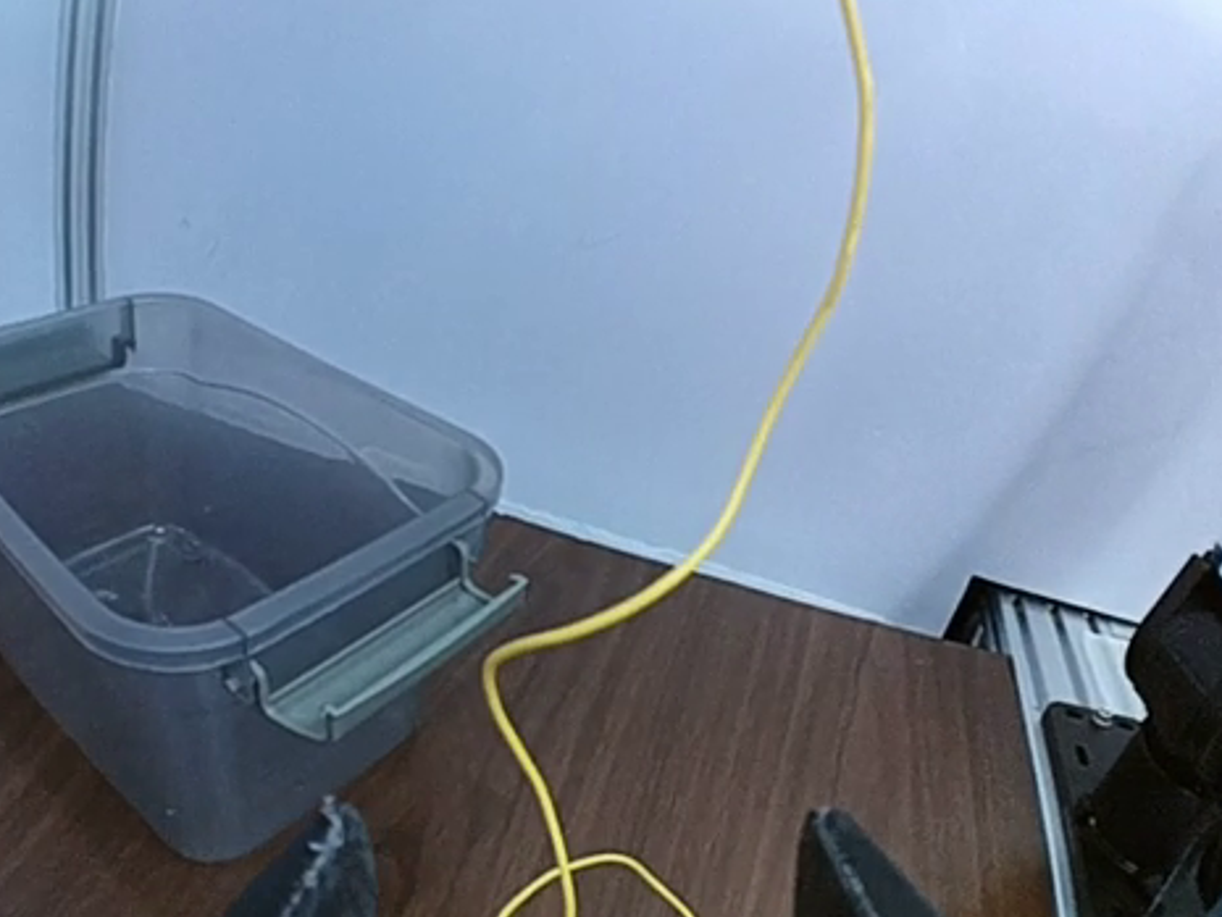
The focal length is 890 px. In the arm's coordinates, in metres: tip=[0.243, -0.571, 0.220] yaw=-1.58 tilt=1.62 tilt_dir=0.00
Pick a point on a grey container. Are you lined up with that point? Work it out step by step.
Grey container: pixel (222, 539)
Spot straight below the gripper: below the picture
Gap right in the picture ≈ -0.166 m
Gap up in the picture ≈ 0.310 m
Picture right, in the arm's axes = (cos(yaw), sin(yaw)) = (cos(-1.58), sin(-1.58)) = (-0.009, -1.000)
Picture up, in the arm's axes = (-sin(yaw), cos(yaw)) = (1.000, -0.009)
Move = gap right · picture right + gap up · picture up = -0.166 · (-0.009, -1.000) + 0.310 · (1.000, -0.009) = (0.311, 0.163) m
New position = tip + move = (0.243, -0.571) + (0.311, 0.163) = (0.554, -0.408) m
Distance to move = √(0.311² + 0.163²) = 0.351 m
Lined up (within 0.02 m)? 0.351 ≥ 0.02, so no
